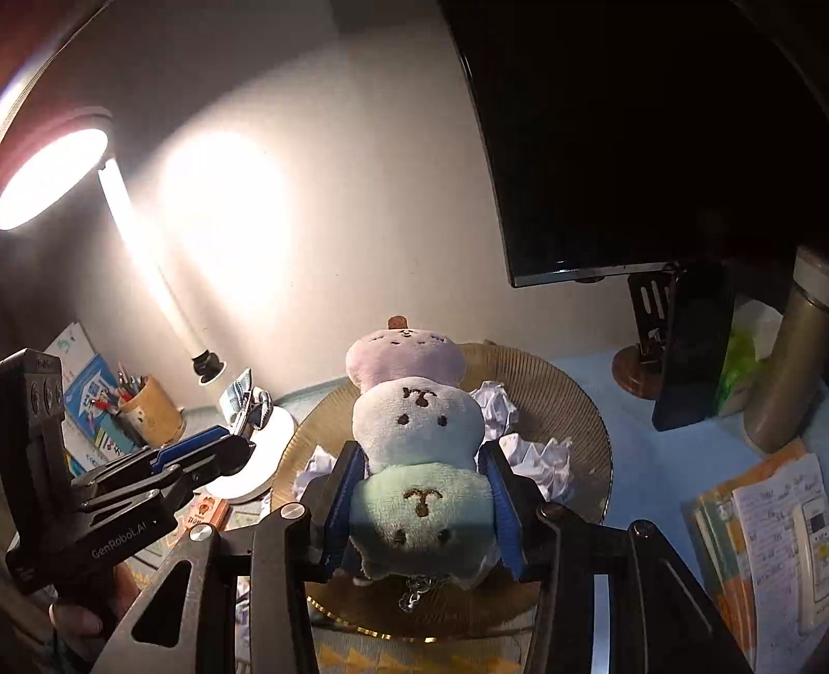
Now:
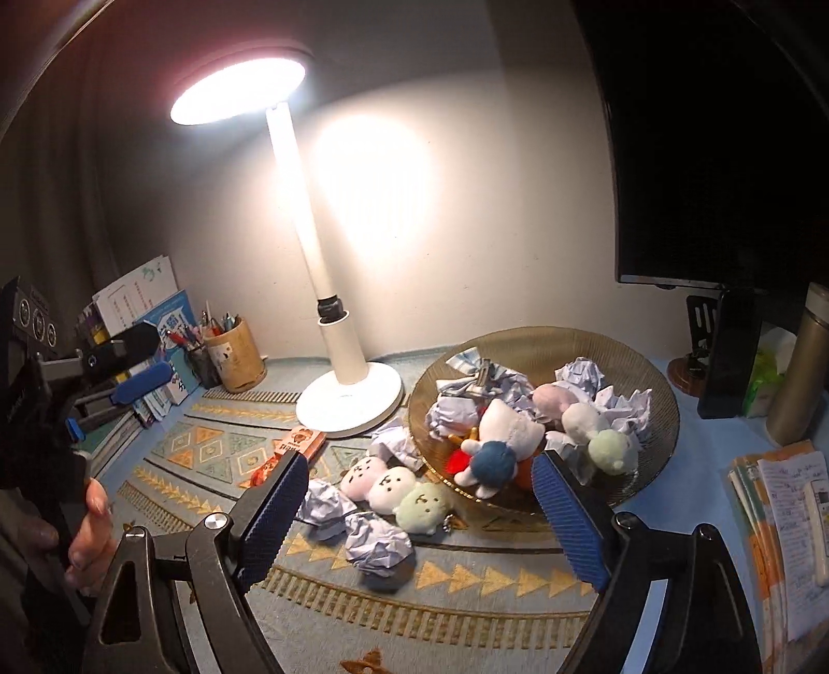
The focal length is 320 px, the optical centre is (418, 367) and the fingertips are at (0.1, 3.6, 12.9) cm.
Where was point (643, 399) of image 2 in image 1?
[561, 452]
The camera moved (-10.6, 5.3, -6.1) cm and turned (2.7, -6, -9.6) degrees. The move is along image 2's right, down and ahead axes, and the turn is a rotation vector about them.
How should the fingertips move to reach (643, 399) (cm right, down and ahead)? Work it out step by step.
Match in image 1: (561, 452)
Lens distortion: noticeable, but triangulation still works here
Without the rotation = (561, 452) rotated by (-2.7, 6, 9.6) degrees = (587, 501)
Parallax in y = 501 - 399 = 102 px
Pixels from centre = 501 - 367 = 134 px
Depth = (focal length × move down - pixels from centre × move ahead) / parallax = (320 × 5.3 - 134 × (-6.1)) / 102 = (1696 - (-817.4)) / 102 = 2513.4 / 102 = 24.6 cm
Right of the camera ≈ 21.1 cm
Down from the camera ≈ 3.1 cm
From the fingertips = (right, down, depth) - fingertips = (21.1, 3.1, 24.6) - (0.1, 3.6, 12.9) = (21.0, -0.5, 11.7) cm
Between the fingers? no
